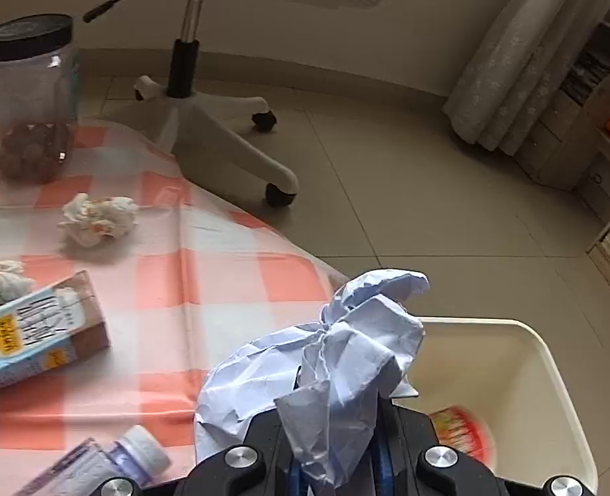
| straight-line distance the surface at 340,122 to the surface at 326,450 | 1202 millimeters |
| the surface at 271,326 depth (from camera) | 321 millimeters |
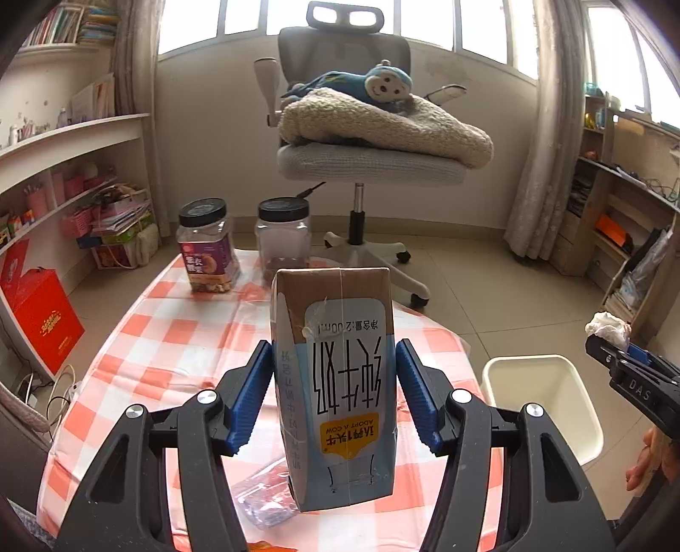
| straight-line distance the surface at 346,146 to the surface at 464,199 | 1050 millimeters |
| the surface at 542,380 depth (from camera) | 351 millimeters |
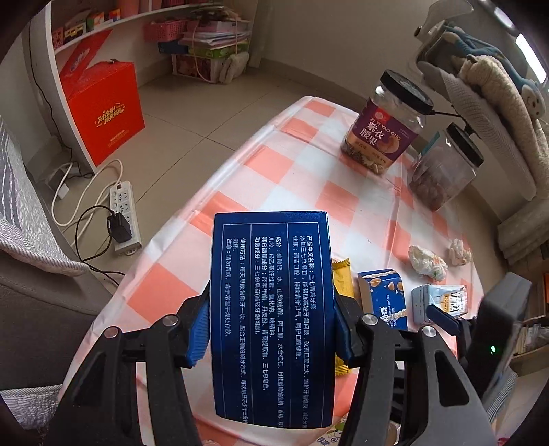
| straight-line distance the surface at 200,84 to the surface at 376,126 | 966 millimeters |
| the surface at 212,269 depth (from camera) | 93 millimeters |
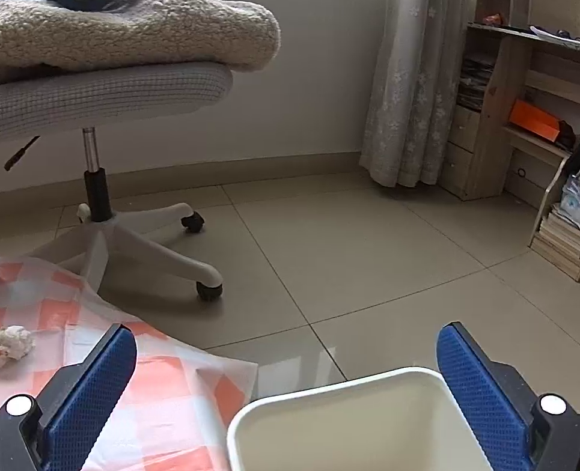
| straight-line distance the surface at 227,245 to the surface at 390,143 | 683 millimeters |
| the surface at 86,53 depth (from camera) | 402 millimeters |
